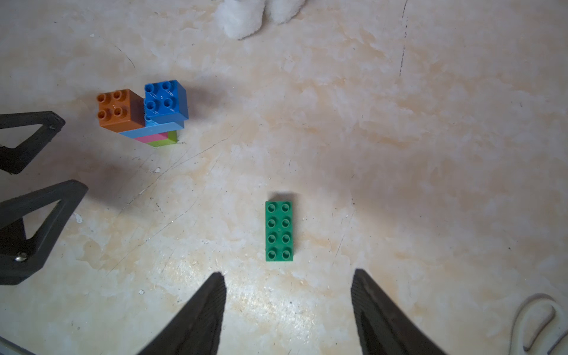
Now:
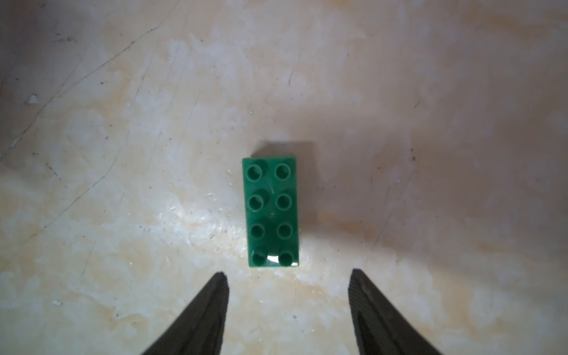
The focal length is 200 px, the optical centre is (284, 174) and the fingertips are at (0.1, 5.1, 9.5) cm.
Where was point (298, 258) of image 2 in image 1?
[292, 259]
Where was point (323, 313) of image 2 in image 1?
[308, 299]
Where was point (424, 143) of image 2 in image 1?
[358, 195]
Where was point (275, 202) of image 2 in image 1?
[281, 223]
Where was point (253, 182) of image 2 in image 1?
[270, 213]
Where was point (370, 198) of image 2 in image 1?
[332, 225]
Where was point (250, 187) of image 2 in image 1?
[268, 215]
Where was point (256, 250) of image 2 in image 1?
[270, 250]
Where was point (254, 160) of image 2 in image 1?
[271, 202]
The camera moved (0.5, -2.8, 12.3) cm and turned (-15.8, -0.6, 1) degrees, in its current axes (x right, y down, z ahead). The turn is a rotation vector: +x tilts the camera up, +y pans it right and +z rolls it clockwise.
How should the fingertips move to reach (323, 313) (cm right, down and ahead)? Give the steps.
Same point in image 1: (308, 299)
Lens distortion: small
With the camera's turn undone = (308, 299) rotated by (15.8, 0.6, -1) degrees = (309, 232)
Shift in y = 232 - 313 = -81 px
Pixels from centre = 232 - 174 = 58 px
Depth = (focal length × move down - pixels from centre × move ahead) / shift = (200 × (-2.8) - 58 × 12.3) / (-81) = (-560 - 713.4) / (-81) = -1273.4 / (-81) = 15.7 cm
Right of the camera ≈ 3.0 cm
Down from the camera ≈ 10.2 cm
Offset = (right, down, depth) - fingertips = (3.0, 10.2, 15.7) - (0.1, 5.1, 9.5) = (2.9, 5.1, 6.2) cm
Between the fingers? no
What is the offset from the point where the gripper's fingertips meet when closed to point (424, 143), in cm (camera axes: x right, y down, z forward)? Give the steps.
Same point in image 1: (358, 195)
Lens distortion: small
With the camera's turn undone = (358, 195) rotated by (15.8, 0.6, -1) degrees = (361, 138)
Shift in x = 361 - 424 = -63 px
Pixels from centre = 361 - 284 = 77 px
Depth = (focal length × move right - pixels from centre × move ahead) / shift = (200 × 0.5 - 77 × 12.3) / (-63) = (100 - 947.1) / (-63) = -847.1 / (-63) = 13.4 cm
Right of the camera = (x - centre x) × depth / focal length = (424 - 284) × 13.4 / 200 = 9.4 cm
Down from the camera = (y - centre y) × depth / focal length = (143 - 174) × 13.4 / 200 = -2.1 cm
Offset = (right, down, depth) - fingertips = (9.4, -2.1, 13.4) - (0.1, 5.1, 9.5) = (9.3, -7.2, 3.9) cm
Between the fingers? no
